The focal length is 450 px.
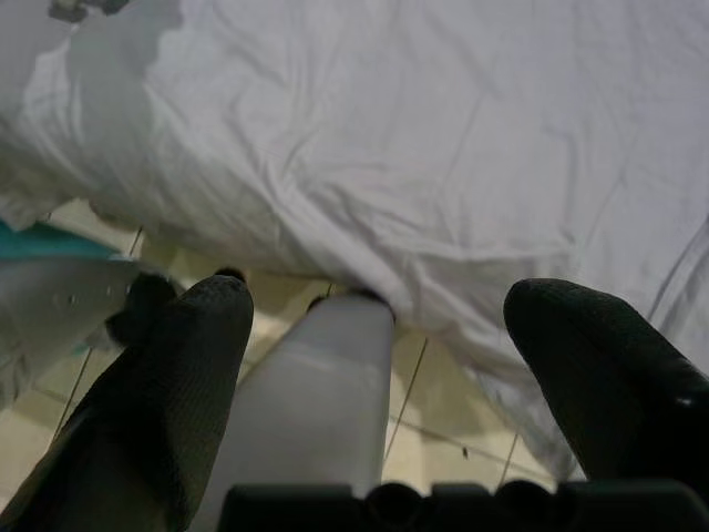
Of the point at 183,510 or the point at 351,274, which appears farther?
the point at 351,274

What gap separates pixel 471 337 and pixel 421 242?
0.369 ft

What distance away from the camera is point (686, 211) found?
0.310 metres

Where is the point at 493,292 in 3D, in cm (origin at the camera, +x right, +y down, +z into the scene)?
(10.8, 2.3, 35.0)

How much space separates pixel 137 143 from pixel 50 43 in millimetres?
106

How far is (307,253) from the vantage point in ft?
1.214

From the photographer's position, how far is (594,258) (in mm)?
319

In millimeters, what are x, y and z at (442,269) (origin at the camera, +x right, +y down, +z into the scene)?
(67, 5, 346)

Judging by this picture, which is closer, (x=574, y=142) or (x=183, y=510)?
(x=183, y=510)

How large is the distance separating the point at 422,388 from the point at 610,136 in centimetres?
55.3

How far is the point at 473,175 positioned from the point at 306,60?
152mm

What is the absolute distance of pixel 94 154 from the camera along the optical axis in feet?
1.232

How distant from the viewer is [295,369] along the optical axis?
0.726 feet

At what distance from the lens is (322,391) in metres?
0.207

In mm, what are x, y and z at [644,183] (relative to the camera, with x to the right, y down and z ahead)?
(202, -56, 313)

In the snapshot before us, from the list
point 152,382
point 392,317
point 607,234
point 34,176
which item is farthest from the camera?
point 34,176

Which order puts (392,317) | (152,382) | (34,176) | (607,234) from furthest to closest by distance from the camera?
(34,176) > (392,317) > (607,234) > (152,382)

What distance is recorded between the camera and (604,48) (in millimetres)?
318

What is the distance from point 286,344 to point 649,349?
0.673 ft

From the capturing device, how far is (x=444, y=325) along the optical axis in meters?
0.391

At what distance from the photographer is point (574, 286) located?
9.0 cm

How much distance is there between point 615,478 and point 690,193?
1.043 feet

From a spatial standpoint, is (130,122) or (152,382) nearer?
(152,382)
